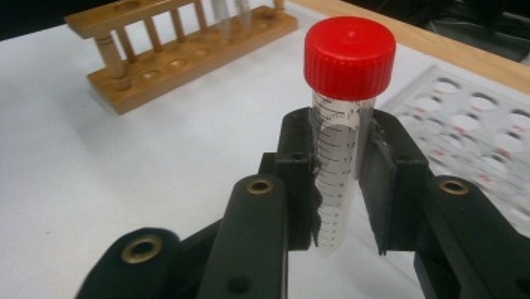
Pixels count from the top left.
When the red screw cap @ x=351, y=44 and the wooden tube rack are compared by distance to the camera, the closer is the red screw cap.
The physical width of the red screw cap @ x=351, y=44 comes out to 1.6 cm.
